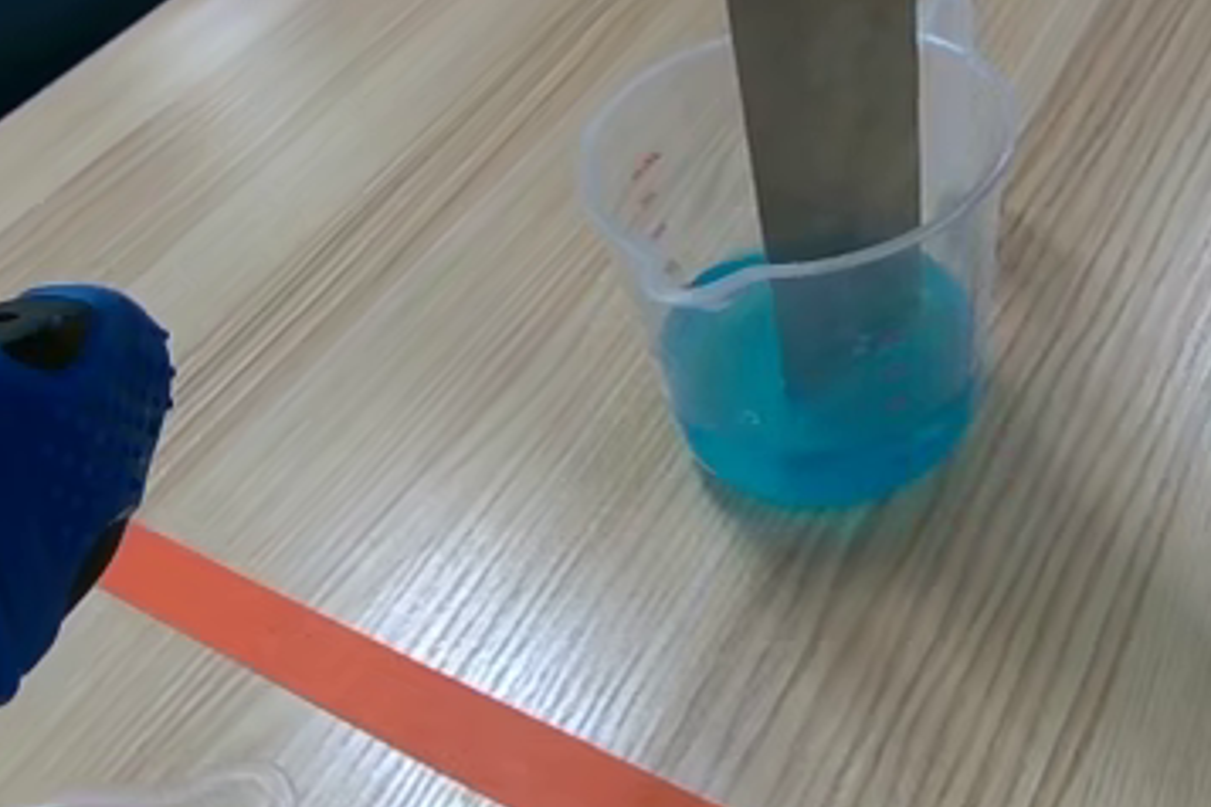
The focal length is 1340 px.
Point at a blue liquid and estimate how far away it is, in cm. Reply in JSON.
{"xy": [893, 405], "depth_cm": 29.1}
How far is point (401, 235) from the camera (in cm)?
43.9
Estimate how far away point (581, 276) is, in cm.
40.1
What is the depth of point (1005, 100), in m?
0.278
